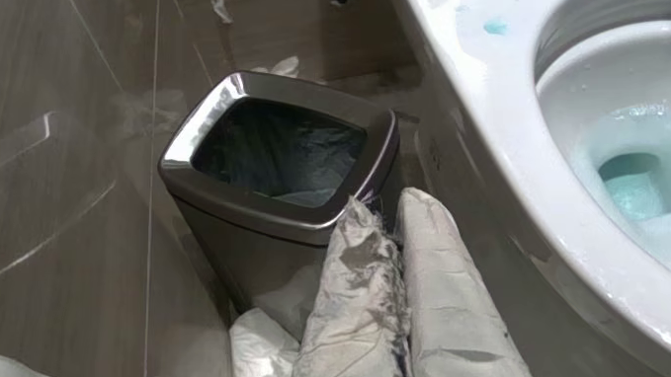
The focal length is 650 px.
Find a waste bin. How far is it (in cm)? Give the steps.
Pixel: (283, 149)
Opposite edges: (212, 266), (349, 95)
Apparent size = √((349 - 212)² + (266 - 95)²) = 219 px
True size ≈ 25.4 cm
Depth = focal length · true size / apparent size = 650 · 25.4 / 219 = 75.4 cm
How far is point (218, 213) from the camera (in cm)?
65.5
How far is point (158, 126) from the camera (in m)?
0.78
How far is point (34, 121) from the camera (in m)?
0.47
